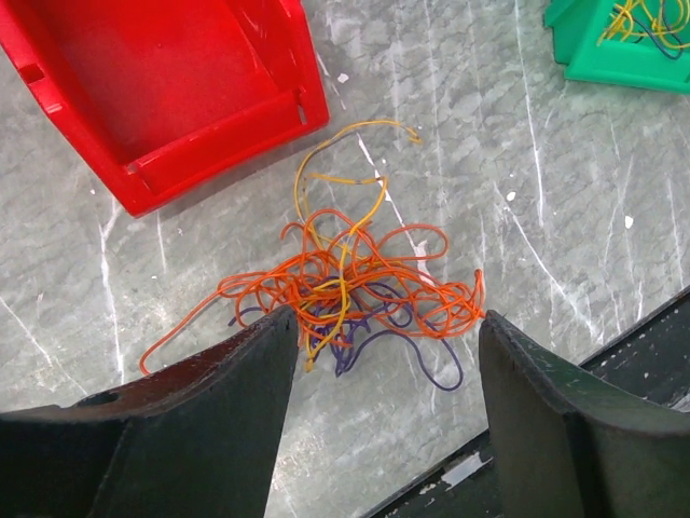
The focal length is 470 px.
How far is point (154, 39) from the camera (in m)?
0.27
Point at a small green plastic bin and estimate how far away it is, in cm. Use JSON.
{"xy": [629, 64], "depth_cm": 33.3}
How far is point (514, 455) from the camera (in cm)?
9.9
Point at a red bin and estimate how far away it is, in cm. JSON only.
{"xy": [175, 85], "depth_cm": 27.4}
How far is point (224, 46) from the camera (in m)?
0.28
